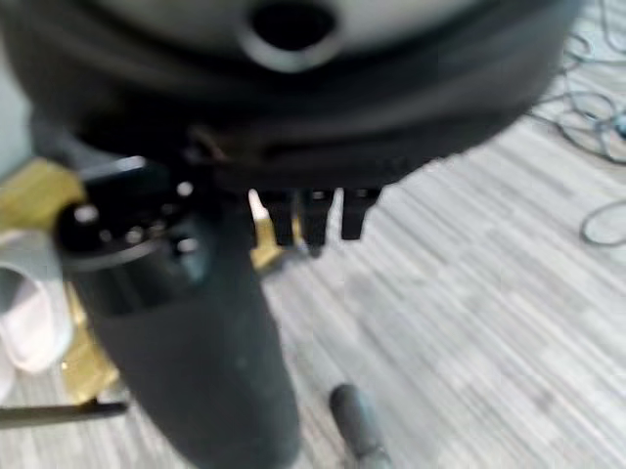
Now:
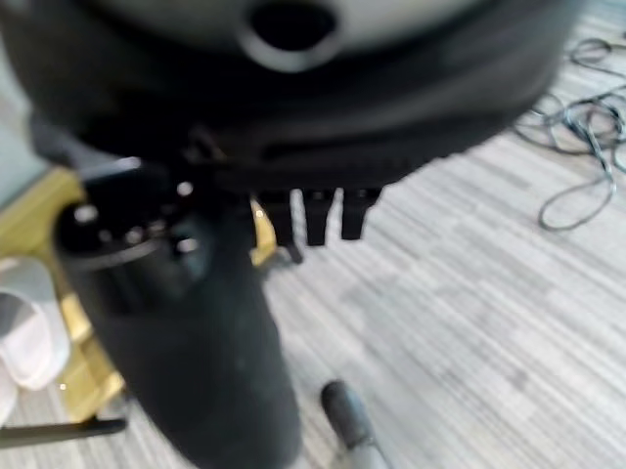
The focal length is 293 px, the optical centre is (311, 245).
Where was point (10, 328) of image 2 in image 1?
[10, 306]
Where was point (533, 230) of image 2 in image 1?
[574, 243]
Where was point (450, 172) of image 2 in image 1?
[488, 173]
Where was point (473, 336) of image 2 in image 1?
[499, 352]
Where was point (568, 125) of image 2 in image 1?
[621, 132]
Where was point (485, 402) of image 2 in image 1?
[506, 422]
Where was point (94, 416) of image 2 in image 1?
[94, 399]
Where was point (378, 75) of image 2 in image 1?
on the gripper
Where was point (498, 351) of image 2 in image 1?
[525, 370]
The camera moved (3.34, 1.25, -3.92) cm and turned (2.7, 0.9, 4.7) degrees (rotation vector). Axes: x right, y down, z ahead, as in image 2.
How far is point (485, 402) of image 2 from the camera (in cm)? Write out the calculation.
Same point in image 1: (506, 422)
Lens distortion: small
Without the rotation = (506, 422) rotated by (-2.7, -0.9, -4.7) degrees = (520, 422)
Disparity in x = 520 - 485 = 35 px
Pixels from centre = 520 - 311 = 209 px
Depth = (focal length · move right - pixels from centre · move ahead) / disparity = (293 · 3.34 - 209 · (-3.92)) / 35 = (978.62 - (-819.28)) / 35 = 1797.9 / 35 = 51.4 cm
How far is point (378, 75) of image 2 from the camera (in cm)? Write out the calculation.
Same point in image 1: it moves with the camera, so can't triangulate
Depth by eye ≈ 4.3 cm
